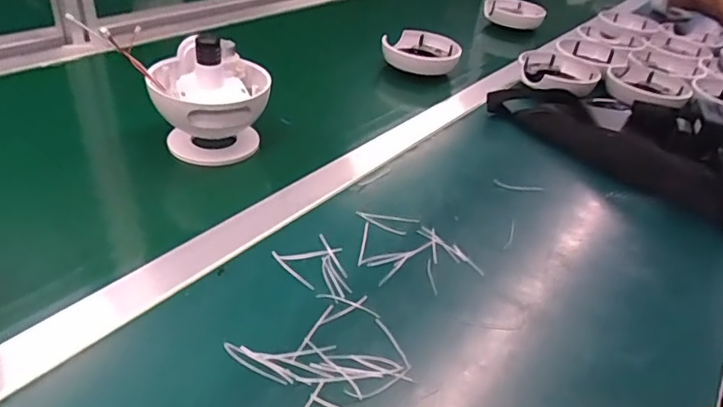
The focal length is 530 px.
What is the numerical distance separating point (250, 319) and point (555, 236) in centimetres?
29.9

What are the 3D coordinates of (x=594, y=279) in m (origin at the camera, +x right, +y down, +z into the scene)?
(0.202, 0.066, 0.453)

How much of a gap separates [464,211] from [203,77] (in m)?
0.29

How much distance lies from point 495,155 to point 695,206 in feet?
0.74

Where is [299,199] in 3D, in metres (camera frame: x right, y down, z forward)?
(-0.059, -0.004, 0.499)

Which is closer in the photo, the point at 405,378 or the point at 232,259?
the point at 405,378

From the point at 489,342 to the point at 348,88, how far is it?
0.82 metres

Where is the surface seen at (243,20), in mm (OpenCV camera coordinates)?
(-211, -326, 951)

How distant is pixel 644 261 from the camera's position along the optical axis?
19.60 inches

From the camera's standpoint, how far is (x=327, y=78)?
1.08m

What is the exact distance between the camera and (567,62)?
85.0 cm

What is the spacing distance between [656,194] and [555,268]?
0.746 ft

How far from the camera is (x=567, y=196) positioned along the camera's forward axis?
0.57 metres

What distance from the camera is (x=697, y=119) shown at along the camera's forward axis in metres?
0.62

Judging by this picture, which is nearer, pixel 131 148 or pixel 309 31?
pixel 131 148

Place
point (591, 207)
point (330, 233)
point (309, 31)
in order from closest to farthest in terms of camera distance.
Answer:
point (330, 233) < point (591, 207) < point (309, 31)

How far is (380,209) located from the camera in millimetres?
498

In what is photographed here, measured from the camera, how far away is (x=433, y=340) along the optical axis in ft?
1.25

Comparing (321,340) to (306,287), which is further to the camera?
(306,287)

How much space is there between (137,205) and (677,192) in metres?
0.84

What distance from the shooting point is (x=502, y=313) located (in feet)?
1.34

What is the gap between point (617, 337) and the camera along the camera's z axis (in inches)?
15.67

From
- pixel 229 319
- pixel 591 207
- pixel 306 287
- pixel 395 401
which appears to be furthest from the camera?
pixel 591 207
